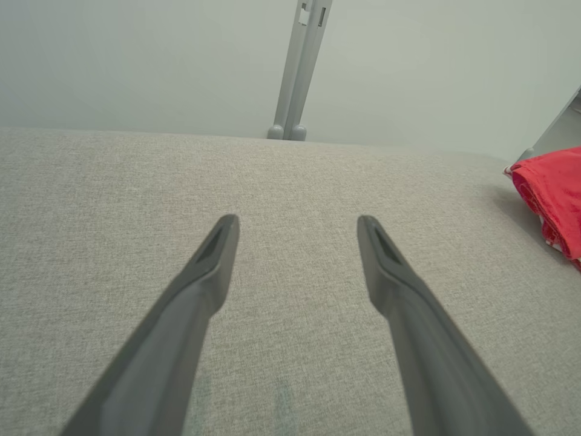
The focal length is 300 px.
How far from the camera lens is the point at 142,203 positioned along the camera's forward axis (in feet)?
0.806

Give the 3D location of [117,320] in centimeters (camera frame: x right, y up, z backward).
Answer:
(-10.4, -6.1, -17.5)

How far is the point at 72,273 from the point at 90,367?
0.065 meters

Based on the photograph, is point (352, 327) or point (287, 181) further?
point (287, 181)

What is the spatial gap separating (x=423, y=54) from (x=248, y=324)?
0.698 metres

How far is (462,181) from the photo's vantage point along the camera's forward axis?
422mm

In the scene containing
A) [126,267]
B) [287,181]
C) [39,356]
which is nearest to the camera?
[39,356]

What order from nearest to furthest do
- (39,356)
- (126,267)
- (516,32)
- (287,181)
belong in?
(39,356)
(126,267)
(287,181)
(516,32)

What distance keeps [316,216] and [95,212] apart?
0.187m

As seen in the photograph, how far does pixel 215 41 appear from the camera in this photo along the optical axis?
1.690 ft

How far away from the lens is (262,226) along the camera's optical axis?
0.843 feet

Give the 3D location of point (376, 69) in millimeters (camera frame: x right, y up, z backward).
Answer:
(190, 328, -634)

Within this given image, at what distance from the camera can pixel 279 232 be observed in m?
0.256

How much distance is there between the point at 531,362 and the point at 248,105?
60.3 centimetres

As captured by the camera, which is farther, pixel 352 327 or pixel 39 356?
pixel 352 327

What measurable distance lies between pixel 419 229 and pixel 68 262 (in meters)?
0.309

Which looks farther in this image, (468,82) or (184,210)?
(468,82)

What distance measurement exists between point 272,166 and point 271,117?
14.69 inches

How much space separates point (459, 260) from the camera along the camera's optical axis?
0.288 m

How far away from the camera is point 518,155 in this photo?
3.208 feet

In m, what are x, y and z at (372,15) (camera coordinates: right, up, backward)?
(0.160, 0.396, -0.553)

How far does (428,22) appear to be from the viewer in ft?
1.918

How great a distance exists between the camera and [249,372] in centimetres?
17.4
